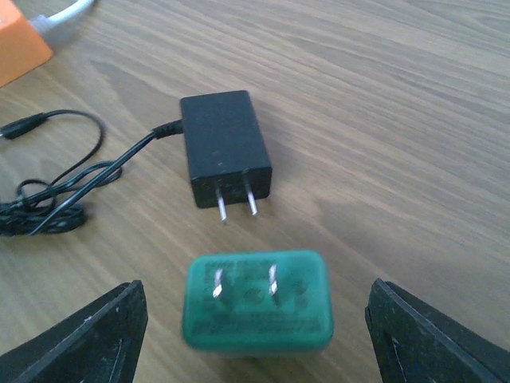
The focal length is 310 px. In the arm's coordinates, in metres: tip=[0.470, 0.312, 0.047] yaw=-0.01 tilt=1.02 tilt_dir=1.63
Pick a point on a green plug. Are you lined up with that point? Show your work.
Green plug: pixel (256, 302)
Where the gripper would land if lowered straight down: (257, 300)
Gap right in the picture ≈ 0.001 m
Gap up in the picture ≈ -0.004 m
Picture right, in the arm's axes = (cos(yaw), sin(yaw)) = (cos(-0.01), sin(-0.01)) = (1.000, -0.010)
Picture up, in the arm's axes = (-sin(yaw), cos(yaw)) = (0.010, 1.000)
Move = gap right × picture right + gap up × picture up = 0.001 × (1.000, -0.010) + (-0.004) × (0.010, 1.000) = (0.001, -0.004) m
New position = tip + move = (0.470, 0.312) + (0.001, -0.004) = (0.471, 0.308) m
Distance to move = √(0.001² + (-0.004)²) = 0.004 m
Lined up (within 0.02 m)? 0.004 < 0.02, so yes
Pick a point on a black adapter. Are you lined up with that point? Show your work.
Black adapter: pixel (225, 152)
Where the gripper would land if lowered straight down: (257, 300)
Gap right in the picture ≈ -0.013 m
Gap up in the picture ≈ 0.060 m
Picture right, in the arm's axes = (cos(yaw), sin(yaw)) = (cos(-0.01), sin(-0.01)) = (1.000, -0.010)
Picture up, in the arm's axes = (-sin(yaw), cos(yaw)) = (0.010, 1.000)
Move = gap right × picture right + gap up × picture up = -0.013 × (1.000, -0.010) + 0.060 × (0.010, 1.000) = (-0.012, 0.060) m
New position = tip + move = (0.470, 0.312) + (-0.012, 0.060) = (0.458, 0.372) m
Distance to move = √((-0.012)² + 0.060²) = 0.061 m
Lined up (within 0.02 m)? 0.061 ≥ 0.02, so no
